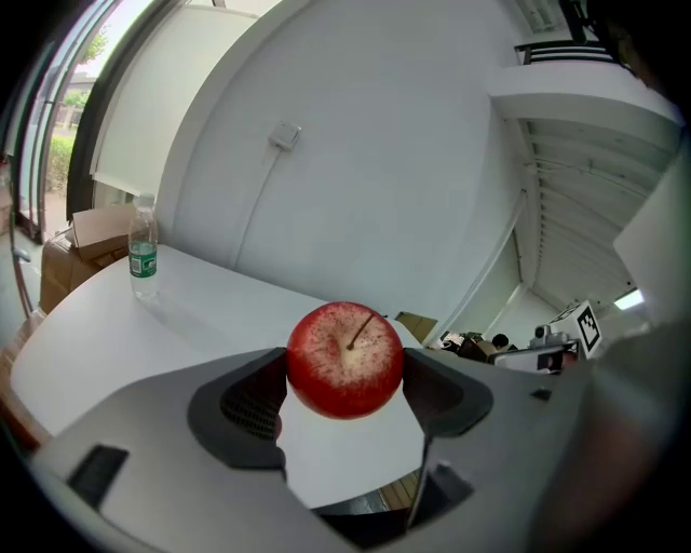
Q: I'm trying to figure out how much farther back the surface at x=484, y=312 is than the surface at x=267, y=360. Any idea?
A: By about 96.2 inches.
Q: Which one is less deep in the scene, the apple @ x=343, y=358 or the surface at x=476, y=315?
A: Pretty sure it's the apple @ x=343, y=358.
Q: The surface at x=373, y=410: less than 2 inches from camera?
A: No
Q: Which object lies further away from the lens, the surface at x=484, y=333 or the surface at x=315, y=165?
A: The surface at x=484, y=333 is deeper.
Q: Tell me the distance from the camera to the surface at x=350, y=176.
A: Around 22.4 inches.
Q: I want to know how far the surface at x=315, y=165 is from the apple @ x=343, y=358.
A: It comes to 24.5 inches.
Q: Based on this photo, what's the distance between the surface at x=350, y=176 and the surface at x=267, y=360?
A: About 25.9 inches.
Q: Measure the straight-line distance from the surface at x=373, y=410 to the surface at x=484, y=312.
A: It comes to 142.7 inches.
